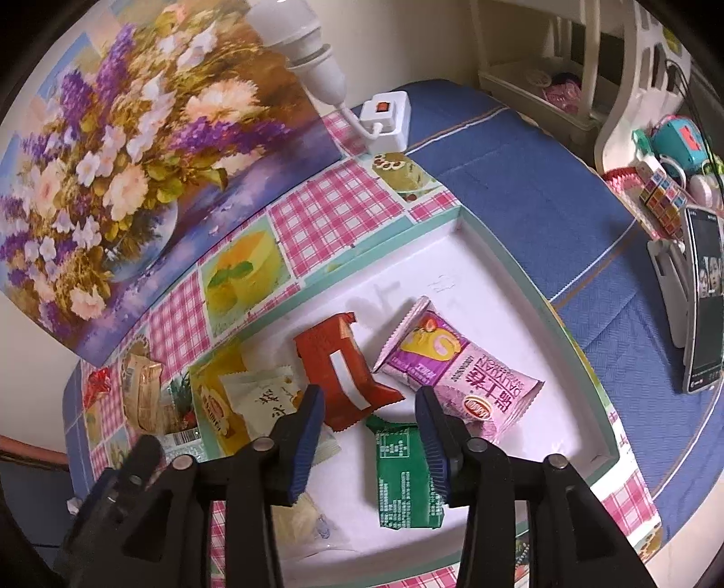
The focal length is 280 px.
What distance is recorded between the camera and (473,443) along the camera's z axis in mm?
75

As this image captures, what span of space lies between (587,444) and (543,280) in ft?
0.446

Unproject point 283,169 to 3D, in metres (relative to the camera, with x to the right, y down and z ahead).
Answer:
(-0.098, -0.177, 0.286)

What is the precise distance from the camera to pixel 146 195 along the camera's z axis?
0.752ft

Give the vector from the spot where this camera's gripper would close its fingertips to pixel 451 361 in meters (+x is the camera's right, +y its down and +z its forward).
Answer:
(0.049, -0.011, 0.028)

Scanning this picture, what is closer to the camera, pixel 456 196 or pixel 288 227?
pixel 456 196

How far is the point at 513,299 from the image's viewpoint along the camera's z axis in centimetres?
19.1

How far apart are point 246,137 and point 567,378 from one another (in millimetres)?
380

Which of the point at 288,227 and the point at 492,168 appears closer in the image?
the point at 492,168

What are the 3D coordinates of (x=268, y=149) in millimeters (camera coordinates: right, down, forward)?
(-112, -193, 261)

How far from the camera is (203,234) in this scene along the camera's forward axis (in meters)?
0.301

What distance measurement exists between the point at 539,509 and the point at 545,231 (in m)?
0.229

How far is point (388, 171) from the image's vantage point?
27.3cm

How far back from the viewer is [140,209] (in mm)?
236

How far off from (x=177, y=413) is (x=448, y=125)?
457 mm

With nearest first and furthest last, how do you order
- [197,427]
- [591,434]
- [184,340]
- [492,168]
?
[591,434]
[197,427]
[492,168]
[184,340]

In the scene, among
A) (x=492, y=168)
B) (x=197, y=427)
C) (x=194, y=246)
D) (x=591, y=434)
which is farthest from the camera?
(x=194, y=246)

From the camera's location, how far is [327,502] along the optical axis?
0.601 ft

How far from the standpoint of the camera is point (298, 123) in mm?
250

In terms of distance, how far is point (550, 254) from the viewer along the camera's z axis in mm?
196

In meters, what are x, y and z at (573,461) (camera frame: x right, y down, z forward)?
(0.152, 0.105, 0.141)

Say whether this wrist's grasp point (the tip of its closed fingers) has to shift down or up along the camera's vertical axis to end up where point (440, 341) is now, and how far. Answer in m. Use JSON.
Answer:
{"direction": "up", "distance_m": 0.022}

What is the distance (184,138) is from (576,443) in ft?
1.518

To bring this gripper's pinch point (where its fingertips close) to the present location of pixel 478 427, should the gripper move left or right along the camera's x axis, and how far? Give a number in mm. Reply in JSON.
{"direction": "right", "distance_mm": 62}

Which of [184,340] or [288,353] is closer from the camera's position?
[288,353]

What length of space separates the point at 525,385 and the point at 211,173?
14.25 inches

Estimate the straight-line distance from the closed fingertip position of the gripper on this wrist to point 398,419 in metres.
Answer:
0.075
